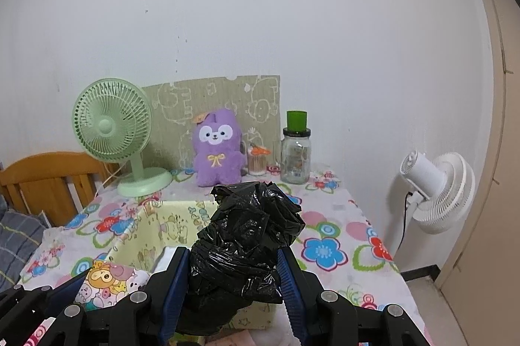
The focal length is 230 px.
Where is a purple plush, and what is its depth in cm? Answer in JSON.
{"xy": [219, 161], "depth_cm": 59.0}
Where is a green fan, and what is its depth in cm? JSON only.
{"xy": [112, 115], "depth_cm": 45.1}
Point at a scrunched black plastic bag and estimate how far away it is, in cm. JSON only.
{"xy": [254, 221], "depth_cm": 11.1}
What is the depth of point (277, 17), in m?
0.508
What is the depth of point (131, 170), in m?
0.758
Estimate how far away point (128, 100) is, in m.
0.452
